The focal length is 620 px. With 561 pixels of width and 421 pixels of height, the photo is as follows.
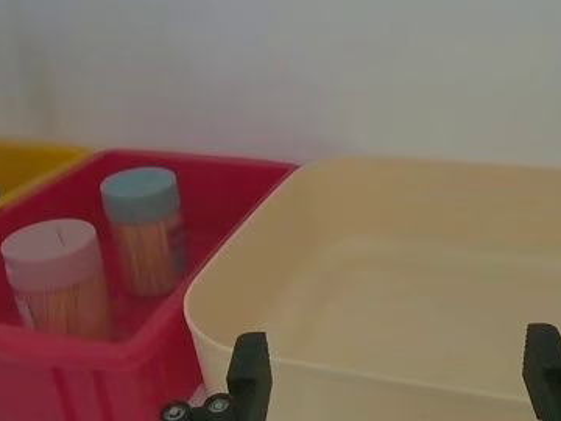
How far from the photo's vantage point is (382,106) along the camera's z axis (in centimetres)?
46.9

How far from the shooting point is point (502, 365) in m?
0.362

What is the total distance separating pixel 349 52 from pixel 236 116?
11.2 centimetres

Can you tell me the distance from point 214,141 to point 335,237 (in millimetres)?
133

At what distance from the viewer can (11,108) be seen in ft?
1.935

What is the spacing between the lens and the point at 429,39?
43.5 centimetres

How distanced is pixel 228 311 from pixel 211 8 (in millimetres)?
245

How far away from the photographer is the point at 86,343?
11.91 inches

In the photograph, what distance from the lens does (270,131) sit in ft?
1.673

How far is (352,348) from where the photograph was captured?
390 mm

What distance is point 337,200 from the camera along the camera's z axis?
48.6cm

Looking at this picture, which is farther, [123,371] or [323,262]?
[323,262]

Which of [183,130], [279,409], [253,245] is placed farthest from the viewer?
[183,130]

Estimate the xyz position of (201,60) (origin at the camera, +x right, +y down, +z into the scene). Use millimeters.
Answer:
(-61, -120, 505)

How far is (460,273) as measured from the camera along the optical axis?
45.7cm

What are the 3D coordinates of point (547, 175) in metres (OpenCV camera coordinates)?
(0.197, -0.026, 0.432)

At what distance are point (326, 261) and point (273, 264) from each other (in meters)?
0.072

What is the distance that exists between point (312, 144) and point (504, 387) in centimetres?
24.5

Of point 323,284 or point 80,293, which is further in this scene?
point 323,284

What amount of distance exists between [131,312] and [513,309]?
264 millimetres

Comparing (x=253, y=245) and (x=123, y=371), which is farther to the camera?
(x=253, y=245)

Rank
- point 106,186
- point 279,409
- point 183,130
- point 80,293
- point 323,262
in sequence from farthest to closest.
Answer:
point 183,130 > point 323,262 > point 106,186 > point 80,293 > point 279,409

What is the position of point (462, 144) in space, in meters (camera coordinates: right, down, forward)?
(0.139, -0.051, 0.458)
